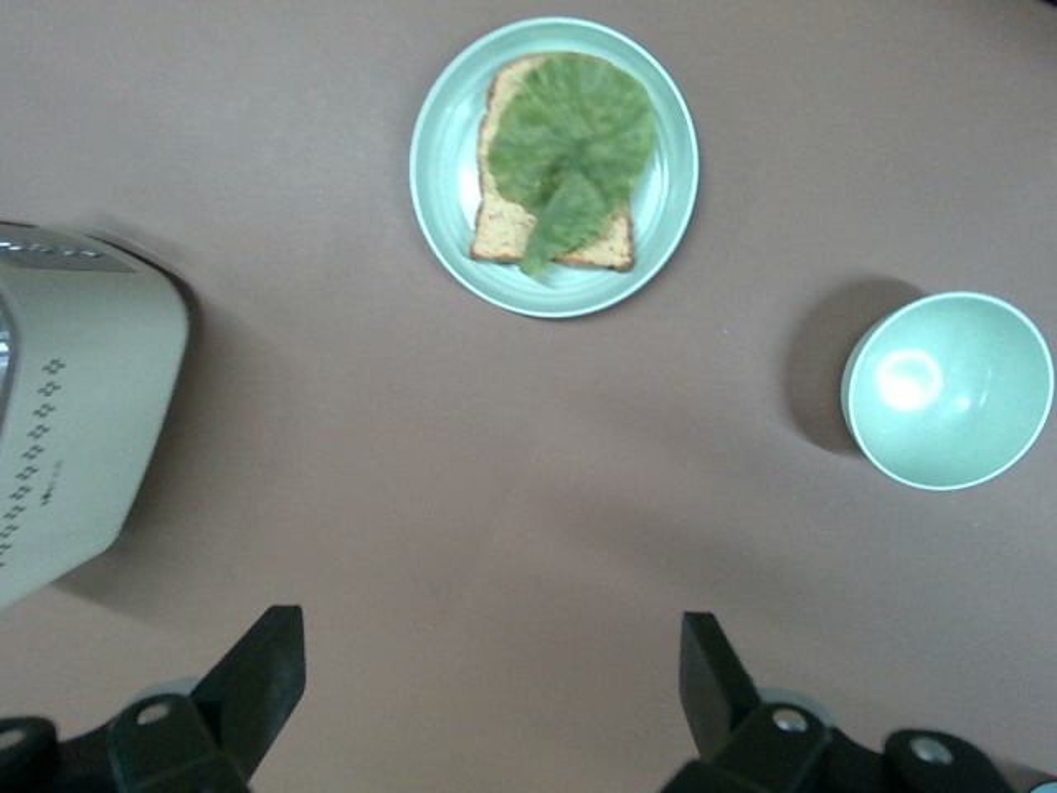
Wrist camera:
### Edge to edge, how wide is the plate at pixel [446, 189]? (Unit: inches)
Just about 7.9 in.

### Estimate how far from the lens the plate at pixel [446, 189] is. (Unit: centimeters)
46.2 cm or so.

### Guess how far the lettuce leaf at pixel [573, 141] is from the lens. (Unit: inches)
Somewhere near 17.1 in.

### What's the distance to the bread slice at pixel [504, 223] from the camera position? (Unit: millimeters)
I'd estimate 450 mm.

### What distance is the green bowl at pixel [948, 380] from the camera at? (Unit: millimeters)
466 mm from the camera.

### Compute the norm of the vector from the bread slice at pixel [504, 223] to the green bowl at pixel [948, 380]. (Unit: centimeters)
About 34.3 cm.

